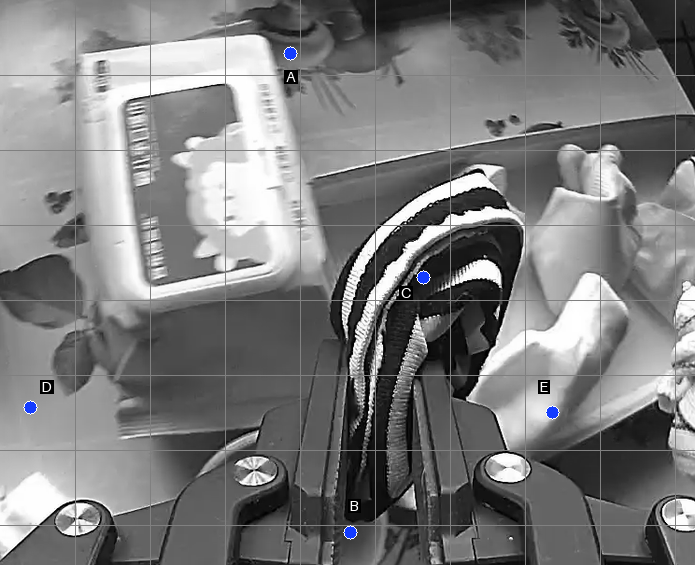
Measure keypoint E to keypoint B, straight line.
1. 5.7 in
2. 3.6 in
2.

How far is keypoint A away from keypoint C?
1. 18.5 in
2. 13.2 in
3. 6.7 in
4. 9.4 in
4.

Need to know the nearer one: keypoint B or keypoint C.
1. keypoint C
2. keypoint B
1.

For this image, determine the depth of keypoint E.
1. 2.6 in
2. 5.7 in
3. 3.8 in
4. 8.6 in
4.

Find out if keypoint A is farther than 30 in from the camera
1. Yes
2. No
2.

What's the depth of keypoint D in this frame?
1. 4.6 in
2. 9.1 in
2.

